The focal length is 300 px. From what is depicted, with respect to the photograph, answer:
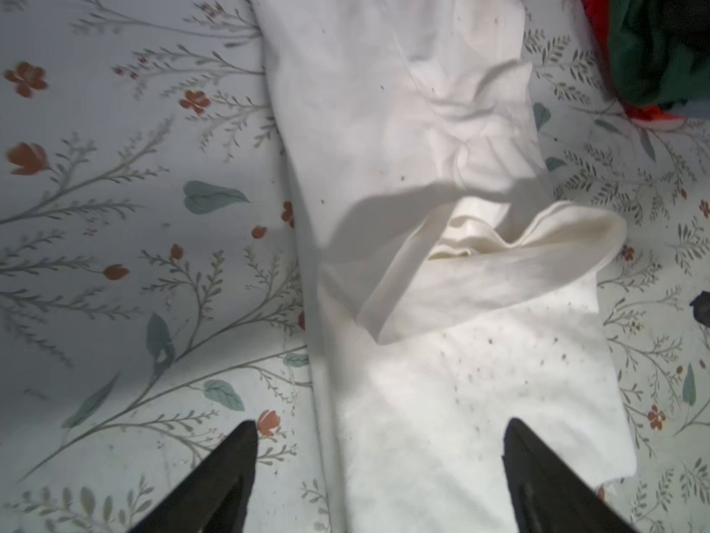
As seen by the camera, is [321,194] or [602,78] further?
[602,78]

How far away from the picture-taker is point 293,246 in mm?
181

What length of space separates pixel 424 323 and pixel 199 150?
6.11 inches

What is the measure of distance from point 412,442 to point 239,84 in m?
0.22

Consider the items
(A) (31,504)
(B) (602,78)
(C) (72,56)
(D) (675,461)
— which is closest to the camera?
(A) (31,504)

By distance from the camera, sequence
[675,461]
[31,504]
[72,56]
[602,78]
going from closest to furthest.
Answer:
[31,504], [72,56], [675,461], [602,78]

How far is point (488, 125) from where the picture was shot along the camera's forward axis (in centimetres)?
20.0

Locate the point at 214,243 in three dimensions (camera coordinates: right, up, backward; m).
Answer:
(-0.076, 0.012, -0.171)

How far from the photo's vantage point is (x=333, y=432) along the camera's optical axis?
0.519ft

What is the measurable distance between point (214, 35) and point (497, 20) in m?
0.20

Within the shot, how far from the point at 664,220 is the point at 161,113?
406mm

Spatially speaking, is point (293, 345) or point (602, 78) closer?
point (293, 345)

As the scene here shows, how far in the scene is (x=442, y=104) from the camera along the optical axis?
0.20m

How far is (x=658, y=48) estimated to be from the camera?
0.22m

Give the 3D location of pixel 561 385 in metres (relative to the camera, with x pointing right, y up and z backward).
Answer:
(0.133, -0.071, -0.182)

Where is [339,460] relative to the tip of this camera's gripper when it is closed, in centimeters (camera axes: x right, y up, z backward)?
(-1.4, -3.9, -5.6)

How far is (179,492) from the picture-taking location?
0.230 ft

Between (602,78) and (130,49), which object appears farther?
(602,78)

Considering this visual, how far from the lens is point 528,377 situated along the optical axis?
0.591ft

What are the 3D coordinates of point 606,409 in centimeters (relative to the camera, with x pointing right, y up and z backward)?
(16.4, -8.7, -18.1)

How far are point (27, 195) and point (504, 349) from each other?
265 millimetres

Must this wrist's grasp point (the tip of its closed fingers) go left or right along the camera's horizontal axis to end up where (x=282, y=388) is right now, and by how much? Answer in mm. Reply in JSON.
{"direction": "left", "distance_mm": 46}

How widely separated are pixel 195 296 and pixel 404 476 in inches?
5.46

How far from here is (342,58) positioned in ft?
0.64

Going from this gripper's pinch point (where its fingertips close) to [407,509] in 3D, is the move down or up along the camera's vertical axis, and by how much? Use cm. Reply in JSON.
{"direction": "down", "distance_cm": 6.0}

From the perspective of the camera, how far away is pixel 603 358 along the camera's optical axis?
186 millimetres

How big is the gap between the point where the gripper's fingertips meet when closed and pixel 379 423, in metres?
0.06
